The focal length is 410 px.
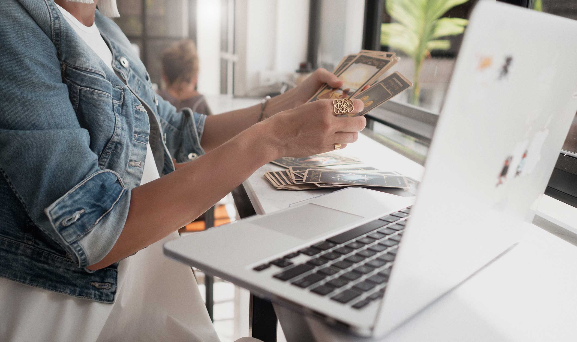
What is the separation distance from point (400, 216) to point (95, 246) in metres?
0.45

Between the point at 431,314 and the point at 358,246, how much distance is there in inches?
4.1

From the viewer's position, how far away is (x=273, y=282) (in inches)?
15.4

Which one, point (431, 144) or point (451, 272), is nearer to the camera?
point (431, 144)

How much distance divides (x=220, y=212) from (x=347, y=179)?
2545 mm

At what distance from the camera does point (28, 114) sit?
561mm

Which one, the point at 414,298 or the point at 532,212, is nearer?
the point at 414,298

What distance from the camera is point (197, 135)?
47.0 inches

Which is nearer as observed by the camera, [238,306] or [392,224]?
[392,224]

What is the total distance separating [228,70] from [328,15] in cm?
132

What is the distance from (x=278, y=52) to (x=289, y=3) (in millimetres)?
337

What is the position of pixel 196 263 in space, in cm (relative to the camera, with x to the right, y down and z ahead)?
(-10, 10, 43)

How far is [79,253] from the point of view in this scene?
0.59 m

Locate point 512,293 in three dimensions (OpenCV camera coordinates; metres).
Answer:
(0.27, 0.15, 0.49)

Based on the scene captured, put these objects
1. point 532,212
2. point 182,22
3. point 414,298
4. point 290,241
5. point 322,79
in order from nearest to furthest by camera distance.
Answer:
point 414,298 < point 290,241 < point 532,212 < point 322,79 < point 182,22

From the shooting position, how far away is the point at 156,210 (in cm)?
63

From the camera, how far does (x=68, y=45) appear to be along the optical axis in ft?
2.09

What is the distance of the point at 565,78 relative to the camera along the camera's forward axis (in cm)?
45

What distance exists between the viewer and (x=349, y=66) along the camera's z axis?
1074mm

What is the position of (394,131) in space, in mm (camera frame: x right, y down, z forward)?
(446, -168, 1728)

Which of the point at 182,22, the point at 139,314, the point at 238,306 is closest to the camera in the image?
the point at 139,314

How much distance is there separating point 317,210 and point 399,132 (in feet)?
3.65

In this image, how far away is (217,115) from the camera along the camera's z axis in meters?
1.26
